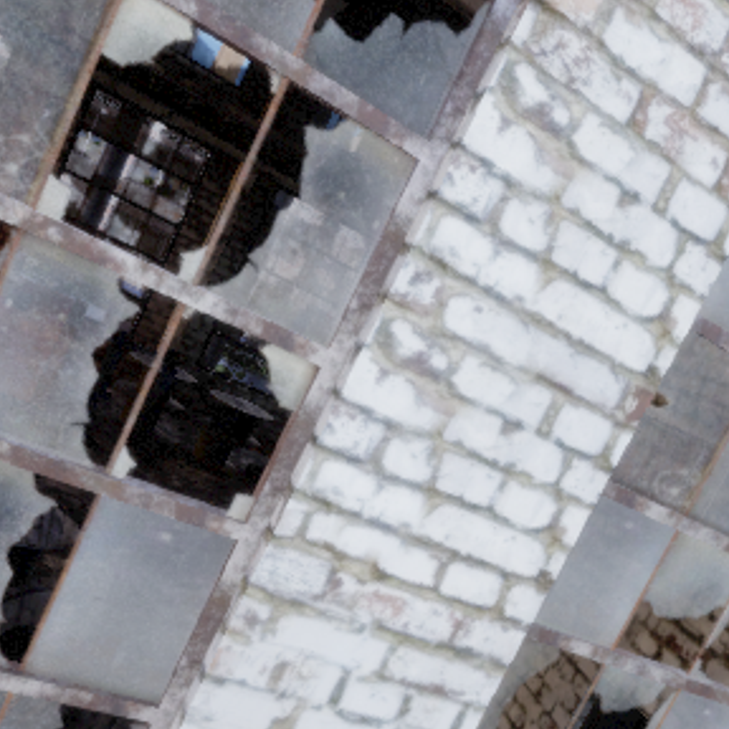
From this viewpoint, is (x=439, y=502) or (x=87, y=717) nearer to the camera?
(x=439, y=502)

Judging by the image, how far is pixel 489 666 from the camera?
4383 mm

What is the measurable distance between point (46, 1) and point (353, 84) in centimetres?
689

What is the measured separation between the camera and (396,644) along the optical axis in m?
4.21

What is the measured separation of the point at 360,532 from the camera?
4044 millimetres

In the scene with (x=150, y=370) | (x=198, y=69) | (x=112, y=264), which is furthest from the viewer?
(x=198, y=69)

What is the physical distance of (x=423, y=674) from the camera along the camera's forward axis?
428 centimetres

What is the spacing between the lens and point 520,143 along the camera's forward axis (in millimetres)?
3885

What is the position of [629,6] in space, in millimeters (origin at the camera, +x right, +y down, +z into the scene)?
(1253, -1633, 3893)

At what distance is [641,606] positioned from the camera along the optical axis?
8.71 meters

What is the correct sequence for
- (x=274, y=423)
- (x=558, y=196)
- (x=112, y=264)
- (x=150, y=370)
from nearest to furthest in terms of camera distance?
(x=112, y=264) < (x=558, y=196) < (x=150, y=370) < (x=274, y=423)

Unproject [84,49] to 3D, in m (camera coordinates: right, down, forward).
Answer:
(-5.82, -6.56, 19.36)

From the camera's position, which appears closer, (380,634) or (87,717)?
(380,634)

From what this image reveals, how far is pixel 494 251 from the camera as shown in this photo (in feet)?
13.0

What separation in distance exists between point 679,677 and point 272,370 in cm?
3811

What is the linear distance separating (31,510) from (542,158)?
8.43m

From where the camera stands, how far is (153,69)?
64.8ft

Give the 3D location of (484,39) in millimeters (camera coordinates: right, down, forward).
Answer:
(581, -1461, 3913)

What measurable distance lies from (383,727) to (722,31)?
4000 millimetres

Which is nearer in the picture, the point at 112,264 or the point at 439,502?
the point at 112,264

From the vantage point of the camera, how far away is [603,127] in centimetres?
397

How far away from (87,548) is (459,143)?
31.4 ft

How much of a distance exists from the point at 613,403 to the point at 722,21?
1929 mm
